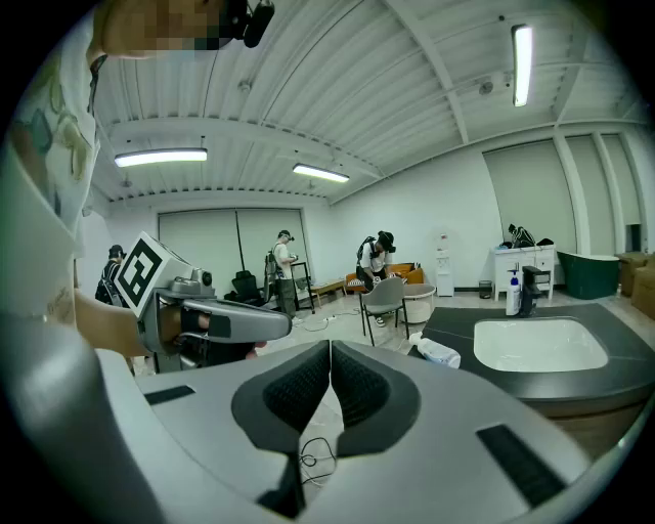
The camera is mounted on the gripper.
which of pixel (389,230) and pixel (212,207) does the camera see from farther away
A) pixel (212,207) B) pixel (389,230)
B
which of pixel (353,238) and pixel (258,263) does the camera see from farther away
A) pixel (353,238) B) pixel (258,263)
A
which of pixel (334,174) and pixel (343,237) does the camera see from farther away
A) pixel (343,237) B) pixel (334,174)
A
Less than 2 meters from the camera: is that where pixel (468,246) is?
A) Yes B) No
B
Taking depth into account, what's the distance between pixel (389,230) and pixel (468,246)?
A) 8.0 meters B) 1.8 meters C) 0.9 meters D) 3.8 meters
B
Not the pixel distance, the real one: how far is pixel (212,207) from pixel (343,237)?
A) 14.3 meters B) 7.2 meters C) 28.6 meters D) 3.6 meters
D
